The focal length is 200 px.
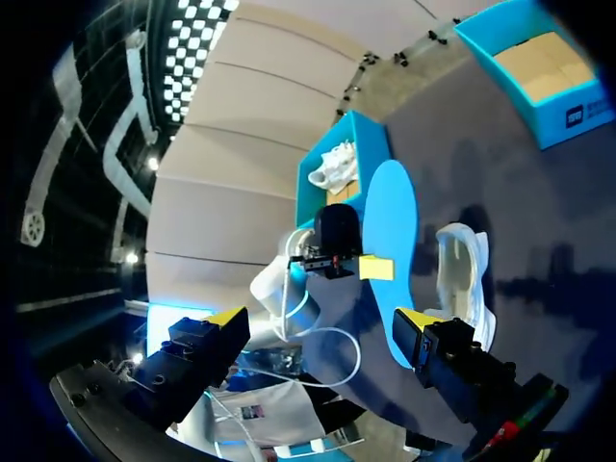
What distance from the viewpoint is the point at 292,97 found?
77.54 inches

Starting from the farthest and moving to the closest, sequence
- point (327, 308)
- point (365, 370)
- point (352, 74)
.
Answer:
point (352, 74) → point (327, 308) → point (365, 370)

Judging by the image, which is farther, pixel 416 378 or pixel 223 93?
pixel 223 93

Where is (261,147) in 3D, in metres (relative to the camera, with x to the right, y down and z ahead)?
(-0.672, -0.986, 2.028)

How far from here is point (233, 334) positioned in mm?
88

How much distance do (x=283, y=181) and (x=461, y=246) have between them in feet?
6.18

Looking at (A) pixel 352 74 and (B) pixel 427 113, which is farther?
(A) pixel 352 74

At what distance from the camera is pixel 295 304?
1.336ft

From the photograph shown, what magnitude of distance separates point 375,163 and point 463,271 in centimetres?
35.0

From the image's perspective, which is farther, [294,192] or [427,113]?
[294,192]

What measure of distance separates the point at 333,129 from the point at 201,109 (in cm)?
197.3

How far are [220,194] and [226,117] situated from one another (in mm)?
959

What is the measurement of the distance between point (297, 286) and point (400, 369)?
355mm

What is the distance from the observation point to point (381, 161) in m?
0.53

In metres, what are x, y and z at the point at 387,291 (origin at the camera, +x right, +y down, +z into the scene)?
(0.075, 0.063, 0.220)

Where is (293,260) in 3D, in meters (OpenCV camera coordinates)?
(-0.047, 0.039, 0.327)

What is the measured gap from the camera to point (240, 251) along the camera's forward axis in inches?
70.08

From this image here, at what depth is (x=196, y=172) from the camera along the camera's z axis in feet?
5.03

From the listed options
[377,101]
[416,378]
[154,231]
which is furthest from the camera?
[377,101]

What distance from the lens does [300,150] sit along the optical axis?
7.600ft

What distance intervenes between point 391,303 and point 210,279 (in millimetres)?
1850

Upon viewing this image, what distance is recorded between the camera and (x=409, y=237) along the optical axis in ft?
0.62

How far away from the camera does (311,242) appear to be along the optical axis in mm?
358
